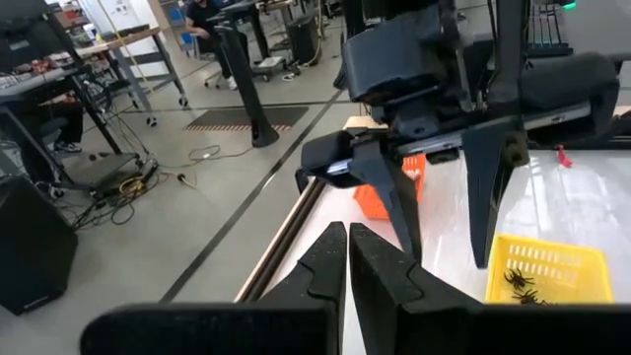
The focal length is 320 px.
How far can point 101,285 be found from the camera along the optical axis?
1907mm

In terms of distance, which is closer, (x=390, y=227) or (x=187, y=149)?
(x=390, y=227)

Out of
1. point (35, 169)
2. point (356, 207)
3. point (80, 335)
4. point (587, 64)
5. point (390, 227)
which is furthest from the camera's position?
point (35, 169)

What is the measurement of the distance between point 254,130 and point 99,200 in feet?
4.856

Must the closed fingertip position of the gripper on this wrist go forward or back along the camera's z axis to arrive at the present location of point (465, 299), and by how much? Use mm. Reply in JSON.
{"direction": "back", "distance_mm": 49}

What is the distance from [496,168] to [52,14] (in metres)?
3.260

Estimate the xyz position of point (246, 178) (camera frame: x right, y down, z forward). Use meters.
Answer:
(-0.570, -0.016, 2.556)

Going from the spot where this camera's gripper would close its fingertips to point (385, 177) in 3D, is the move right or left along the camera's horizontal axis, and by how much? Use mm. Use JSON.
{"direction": "right", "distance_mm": 33}

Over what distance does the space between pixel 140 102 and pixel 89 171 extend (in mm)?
1649

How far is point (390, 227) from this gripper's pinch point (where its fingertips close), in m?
0.472

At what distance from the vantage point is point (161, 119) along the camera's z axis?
4188 mm

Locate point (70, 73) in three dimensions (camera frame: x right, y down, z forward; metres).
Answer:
(-1.992, -0.864, 2.538)

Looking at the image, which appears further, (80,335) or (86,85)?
(86,85)

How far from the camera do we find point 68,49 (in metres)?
2.461

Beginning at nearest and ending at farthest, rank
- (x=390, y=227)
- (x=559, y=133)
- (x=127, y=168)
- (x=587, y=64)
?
(x=587, y=64), (x=559, y=133), (x=390, y=227), (x=127, y=168)

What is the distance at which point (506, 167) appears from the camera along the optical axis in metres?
0.194

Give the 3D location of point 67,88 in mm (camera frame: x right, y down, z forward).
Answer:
(-2064, -763, 2598)

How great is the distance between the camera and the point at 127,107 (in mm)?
4623

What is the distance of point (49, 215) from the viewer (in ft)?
7.062

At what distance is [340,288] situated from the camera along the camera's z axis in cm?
6.5

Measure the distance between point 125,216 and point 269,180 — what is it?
116.8 cm

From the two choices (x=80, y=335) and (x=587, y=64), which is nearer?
(x=587, y=64)

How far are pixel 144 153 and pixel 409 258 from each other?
365.0 centimetres

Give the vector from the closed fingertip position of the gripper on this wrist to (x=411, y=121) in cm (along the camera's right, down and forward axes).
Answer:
(4.9, -5.6, 9.2)

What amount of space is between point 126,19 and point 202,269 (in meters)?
3.788

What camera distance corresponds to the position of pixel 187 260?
6.314 ft

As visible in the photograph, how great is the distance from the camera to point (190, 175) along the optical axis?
2.819 metres
